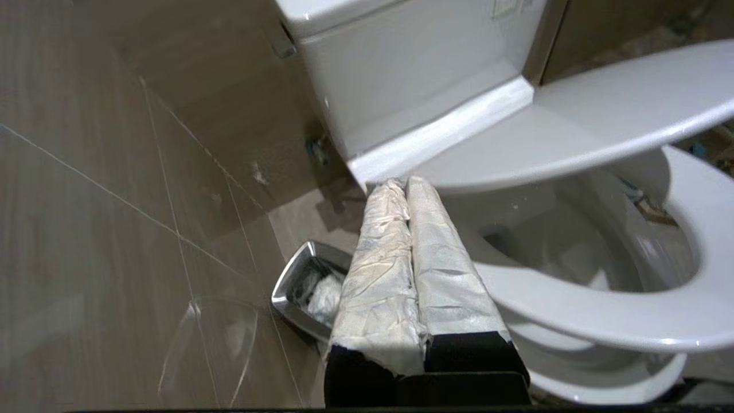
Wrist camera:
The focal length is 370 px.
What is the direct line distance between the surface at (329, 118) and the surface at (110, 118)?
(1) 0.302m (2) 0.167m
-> 1
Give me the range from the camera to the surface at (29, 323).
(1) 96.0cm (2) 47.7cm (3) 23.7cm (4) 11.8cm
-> 3
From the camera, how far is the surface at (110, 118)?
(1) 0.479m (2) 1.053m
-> 1
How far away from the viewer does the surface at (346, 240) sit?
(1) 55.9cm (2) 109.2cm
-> 2
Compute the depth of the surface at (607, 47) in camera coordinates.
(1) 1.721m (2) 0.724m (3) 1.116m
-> 3
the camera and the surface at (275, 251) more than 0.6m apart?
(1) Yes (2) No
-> 1
